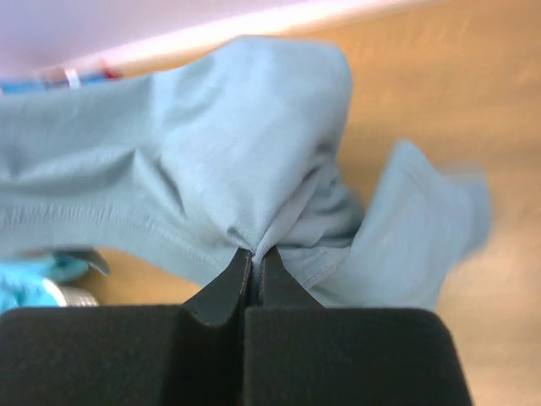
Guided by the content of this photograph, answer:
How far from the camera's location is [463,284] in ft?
1.173

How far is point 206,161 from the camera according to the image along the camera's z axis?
6.48 inches

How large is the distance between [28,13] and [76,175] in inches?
21.25

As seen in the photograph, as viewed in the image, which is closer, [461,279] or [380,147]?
[461,279]

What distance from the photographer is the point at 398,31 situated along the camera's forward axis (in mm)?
454

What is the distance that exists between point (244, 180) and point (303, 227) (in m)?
0.042

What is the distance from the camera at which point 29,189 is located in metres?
0.202

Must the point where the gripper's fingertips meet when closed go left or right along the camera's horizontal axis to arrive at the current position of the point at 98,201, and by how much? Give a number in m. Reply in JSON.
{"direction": "left", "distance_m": 0.103}

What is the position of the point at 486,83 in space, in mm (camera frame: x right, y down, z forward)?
(259, -147, 397)

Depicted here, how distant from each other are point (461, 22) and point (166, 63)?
0.472 meters

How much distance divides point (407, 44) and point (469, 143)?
0.163m

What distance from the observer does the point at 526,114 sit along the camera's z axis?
37.4 centimetres

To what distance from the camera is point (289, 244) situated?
6.39 inches

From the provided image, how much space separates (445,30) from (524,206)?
0.247 metres

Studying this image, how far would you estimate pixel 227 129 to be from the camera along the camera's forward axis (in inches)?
6.83

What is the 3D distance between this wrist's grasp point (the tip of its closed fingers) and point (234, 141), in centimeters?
5.7

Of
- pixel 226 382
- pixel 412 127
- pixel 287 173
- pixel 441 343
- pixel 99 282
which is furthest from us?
pixel 99 282

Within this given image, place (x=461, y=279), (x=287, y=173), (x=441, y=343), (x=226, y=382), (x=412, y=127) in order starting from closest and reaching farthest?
(x=441, y=343) < (x=226, y=382) < (x=287, y=173) < (x=461, y=279) < (x=412, y=127)

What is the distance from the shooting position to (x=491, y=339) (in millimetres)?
337

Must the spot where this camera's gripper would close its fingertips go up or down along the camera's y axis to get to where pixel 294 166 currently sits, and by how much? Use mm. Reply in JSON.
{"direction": "up", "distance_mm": 38}

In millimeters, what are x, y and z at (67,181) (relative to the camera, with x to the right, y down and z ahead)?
(-127, -14, 203)

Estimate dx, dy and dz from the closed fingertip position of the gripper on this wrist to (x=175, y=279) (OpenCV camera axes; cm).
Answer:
(-13.8, 9.1, 34.1)

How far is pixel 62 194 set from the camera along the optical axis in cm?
20.6

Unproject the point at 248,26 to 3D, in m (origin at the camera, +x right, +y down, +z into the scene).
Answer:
(-0.041, -0.294, 0.544)

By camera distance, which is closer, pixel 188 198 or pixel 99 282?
pixel 188 198

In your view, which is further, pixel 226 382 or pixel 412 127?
pixel 412 127

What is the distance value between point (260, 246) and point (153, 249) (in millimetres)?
90
